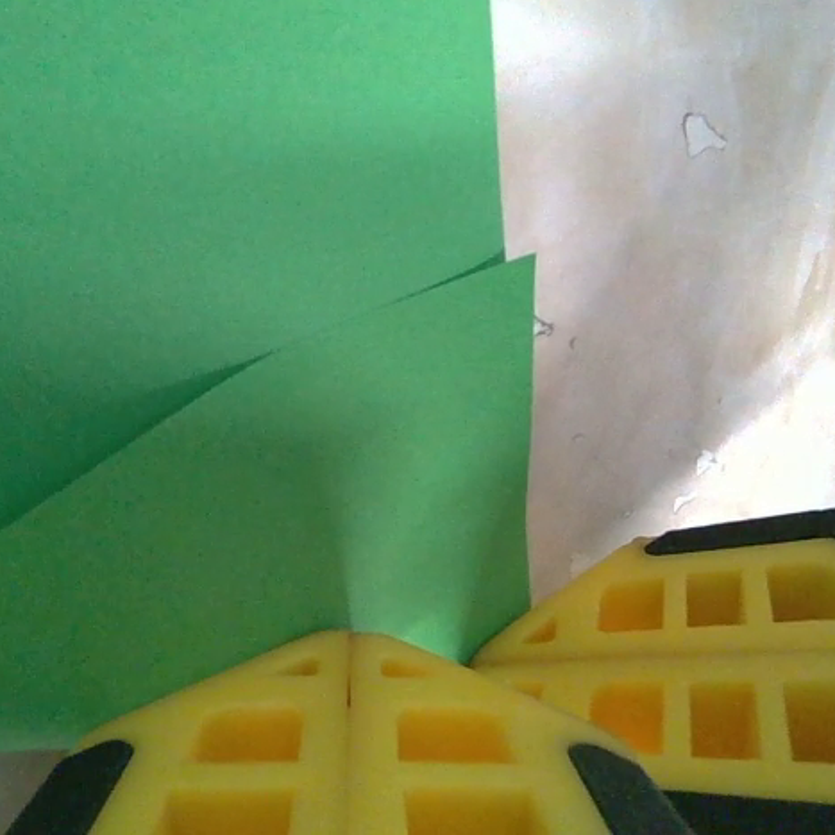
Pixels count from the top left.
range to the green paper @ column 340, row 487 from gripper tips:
1.1 in
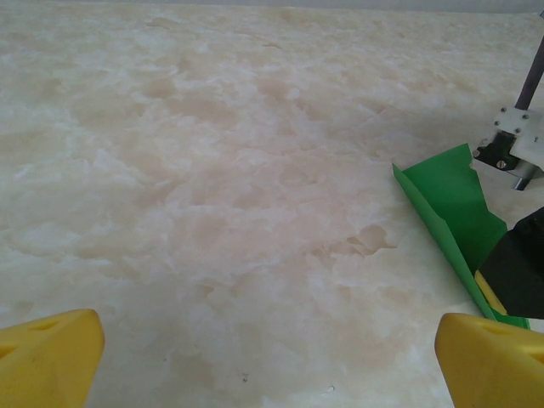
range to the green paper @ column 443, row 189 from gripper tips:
10.2 in
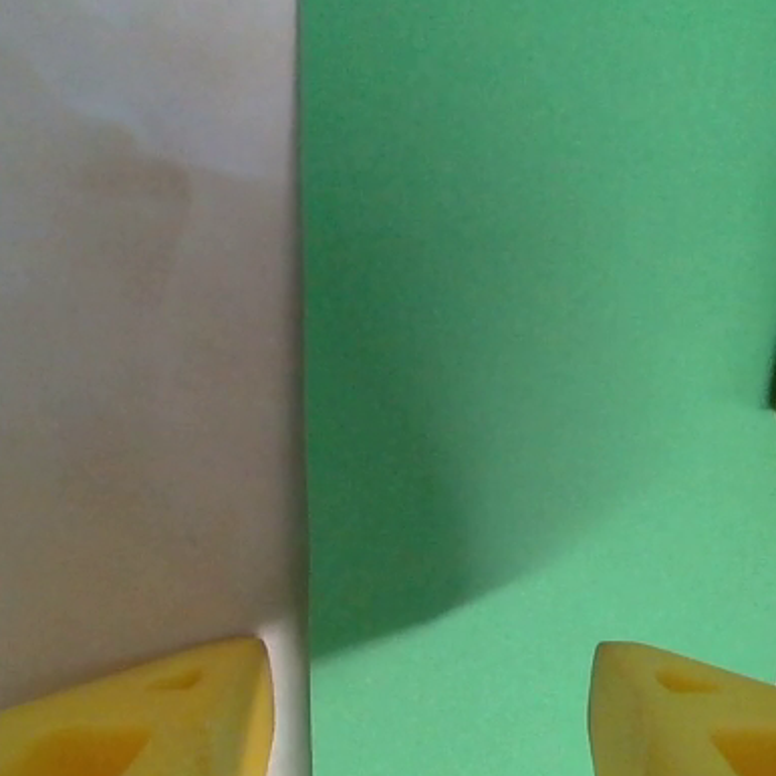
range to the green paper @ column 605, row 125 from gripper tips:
2.7 in
